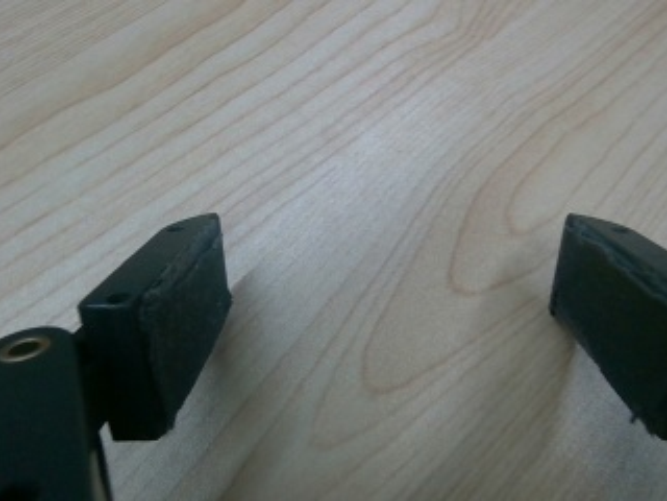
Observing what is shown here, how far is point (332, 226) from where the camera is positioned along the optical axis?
111 millimetres

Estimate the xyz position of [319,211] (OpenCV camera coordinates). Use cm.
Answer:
(-0.3, -1.0, 11.3)

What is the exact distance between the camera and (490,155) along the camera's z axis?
0.119 meters

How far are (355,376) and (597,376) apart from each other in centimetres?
5.2

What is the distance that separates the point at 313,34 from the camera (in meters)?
0.140

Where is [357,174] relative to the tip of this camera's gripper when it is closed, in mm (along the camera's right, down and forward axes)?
(-10, -26, 6)

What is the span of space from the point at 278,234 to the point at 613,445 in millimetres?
85

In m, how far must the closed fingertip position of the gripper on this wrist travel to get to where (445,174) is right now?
0.030

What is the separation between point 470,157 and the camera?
119mm

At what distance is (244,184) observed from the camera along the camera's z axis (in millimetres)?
117

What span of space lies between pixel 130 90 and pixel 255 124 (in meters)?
0.039

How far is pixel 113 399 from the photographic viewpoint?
67 millimetres

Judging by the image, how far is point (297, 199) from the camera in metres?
0.115

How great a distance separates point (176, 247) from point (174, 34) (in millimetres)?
94

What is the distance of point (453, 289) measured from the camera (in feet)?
0.338

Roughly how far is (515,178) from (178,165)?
88 millimetres

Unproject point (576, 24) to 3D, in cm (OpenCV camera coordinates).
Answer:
(7.8, -7.3, 14.0)

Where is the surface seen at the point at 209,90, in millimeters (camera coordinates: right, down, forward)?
(-36, -46, 131)

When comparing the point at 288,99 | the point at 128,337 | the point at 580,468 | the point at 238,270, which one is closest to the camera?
the point at 128,337

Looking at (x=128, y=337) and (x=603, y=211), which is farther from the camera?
(x=603, y=211)

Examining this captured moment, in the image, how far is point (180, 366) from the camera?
73 mm

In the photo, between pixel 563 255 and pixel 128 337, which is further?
pixel 563 255

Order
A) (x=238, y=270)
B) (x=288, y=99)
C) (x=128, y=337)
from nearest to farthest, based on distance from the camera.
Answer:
(x=128, y=337) → (x=238, y=270) → (x=288, y=99)

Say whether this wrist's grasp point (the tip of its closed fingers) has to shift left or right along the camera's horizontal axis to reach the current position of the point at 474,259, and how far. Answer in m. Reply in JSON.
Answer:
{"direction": "right", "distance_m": 0.018}

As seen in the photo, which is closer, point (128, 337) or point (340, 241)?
point (128, 337)

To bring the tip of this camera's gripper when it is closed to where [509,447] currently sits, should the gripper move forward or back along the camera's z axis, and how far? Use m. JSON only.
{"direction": "back", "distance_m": 0.023}

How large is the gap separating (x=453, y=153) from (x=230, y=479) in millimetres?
93
